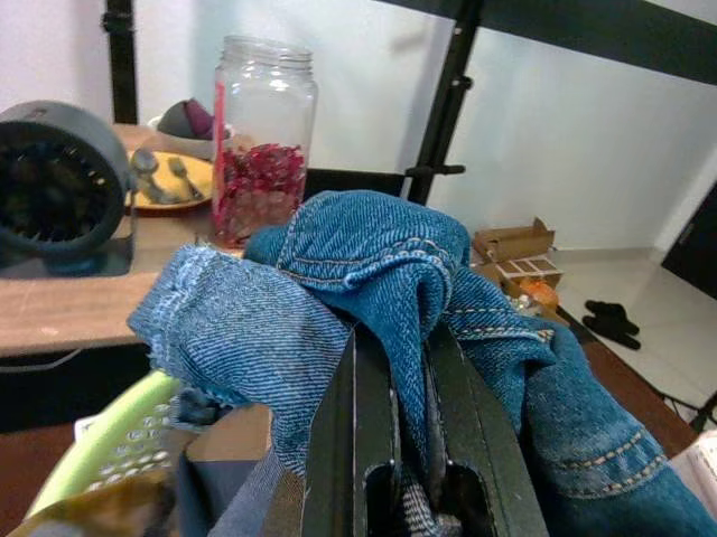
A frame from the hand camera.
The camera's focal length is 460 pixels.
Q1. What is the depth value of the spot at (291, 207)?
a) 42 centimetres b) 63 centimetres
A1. b

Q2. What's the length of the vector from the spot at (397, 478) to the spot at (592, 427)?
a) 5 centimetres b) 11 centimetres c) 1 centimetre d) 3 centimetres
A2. a

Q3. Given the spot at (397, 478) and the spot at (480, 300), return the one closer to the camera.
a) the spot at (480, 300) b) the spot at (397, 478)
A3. b

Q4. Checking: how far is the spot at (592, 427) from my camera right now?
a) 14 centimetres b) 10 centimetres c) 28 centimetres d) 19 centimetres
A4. b

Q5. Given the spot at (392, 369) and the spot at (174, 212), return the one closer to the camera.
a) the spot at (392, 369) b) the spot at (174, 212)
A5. a

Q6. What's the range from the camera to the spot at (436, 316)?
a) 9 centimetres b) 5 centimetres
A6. a

